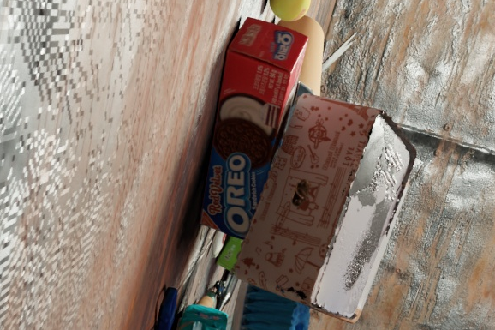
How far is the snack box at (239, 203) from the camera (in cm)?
112.2
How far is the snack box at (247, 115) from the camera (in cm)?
69.2
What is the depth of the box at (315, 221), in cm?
75.9
